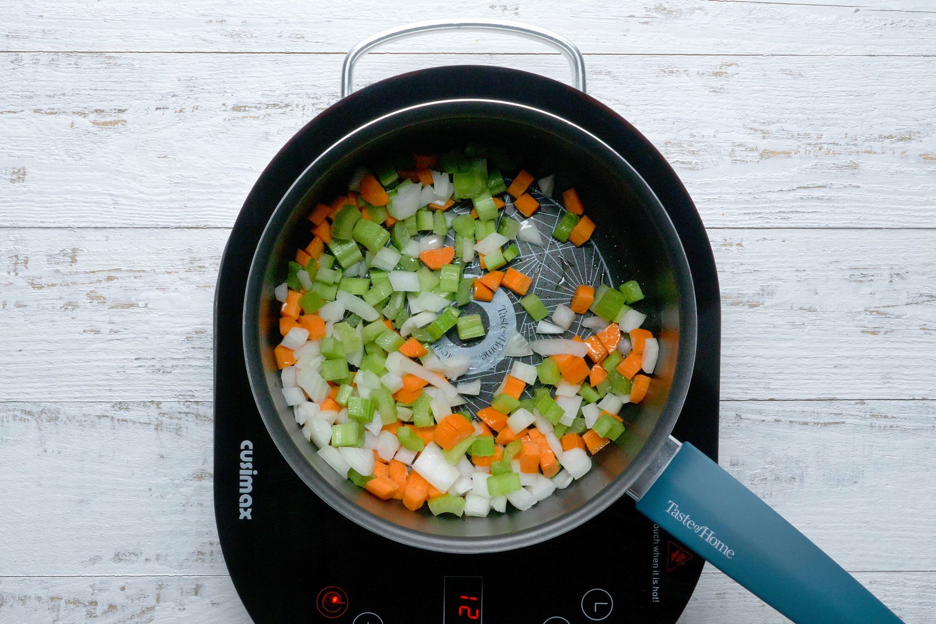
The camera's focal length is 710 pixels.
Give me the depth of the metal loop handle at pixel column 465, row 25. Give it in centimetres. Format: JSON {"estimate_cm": 34.0}
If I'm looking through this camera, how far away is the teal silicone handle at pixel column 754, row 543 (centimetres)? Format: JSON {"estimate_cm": 29.7}
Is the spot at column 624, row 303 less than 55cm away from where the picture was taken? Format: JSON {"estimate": true}
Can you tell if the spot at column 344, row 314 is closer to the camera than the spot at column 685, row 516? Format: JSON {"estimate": false}
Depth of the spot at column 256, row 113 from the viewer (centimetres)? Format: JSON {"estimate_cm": 39.1}
